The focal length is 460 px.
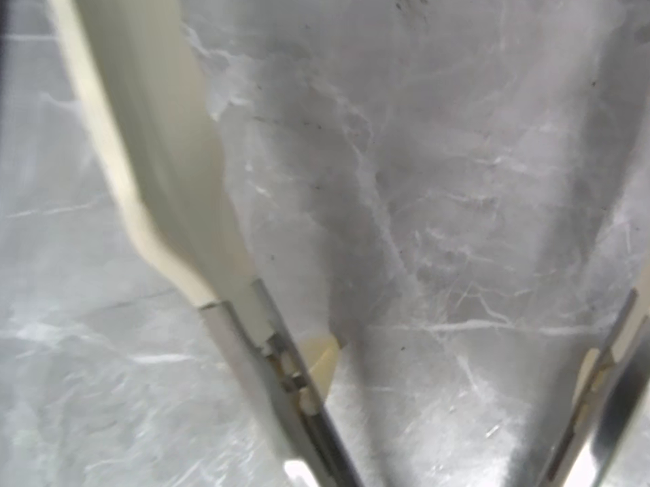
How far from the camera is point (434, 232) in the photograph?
0.430ft

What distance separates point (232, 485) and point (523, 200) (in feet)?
0.43

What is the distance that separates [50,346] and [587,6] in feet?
0.65

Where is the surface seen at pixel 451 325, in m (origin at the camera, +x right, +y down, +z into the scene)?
(0.038, 0.022, 0.130)

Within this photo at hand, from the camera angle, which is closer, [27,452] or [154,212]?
[154,212]

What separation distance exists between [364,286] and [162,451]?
91 millimetres

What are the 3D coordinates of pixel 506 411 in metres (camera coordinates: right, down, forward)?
(0.053, 0.047, 0.124)

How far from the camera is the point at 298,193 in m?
0.15

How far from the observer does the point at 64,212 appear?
182mm

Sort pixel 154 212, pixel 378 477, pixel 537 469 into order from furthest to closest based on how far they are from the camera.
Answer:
pixel 378 477 > pixel 537 469 > pixel 154 212

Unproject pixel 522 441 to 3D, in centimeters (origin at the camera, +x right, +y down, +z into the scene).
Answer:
(5.8, 5.5, 12.3)

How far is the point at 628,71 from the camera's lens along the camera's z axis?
0.351ft

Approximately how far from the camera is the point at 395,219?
136mm

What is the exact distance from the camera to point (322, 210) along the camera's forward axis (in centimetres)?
14.5

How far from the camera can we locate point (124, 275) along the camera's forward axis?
0.17 meters

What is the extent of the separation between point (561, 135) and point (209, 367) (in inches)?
5.09

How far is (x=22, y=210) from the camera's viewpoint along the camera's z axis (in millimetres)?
188

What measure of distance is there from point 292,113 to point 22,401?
0.14 meters

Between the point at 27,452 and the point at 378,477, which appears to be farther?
the point at 27,452

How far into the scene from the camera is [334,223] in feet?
0.47

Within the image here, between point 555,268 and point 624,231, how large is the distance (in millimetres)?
21

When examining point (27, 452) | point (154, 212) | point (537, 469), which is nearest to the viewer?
point (154, 212)

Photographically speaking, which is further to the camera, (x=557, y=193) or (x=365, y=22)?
(x=365, y=22)
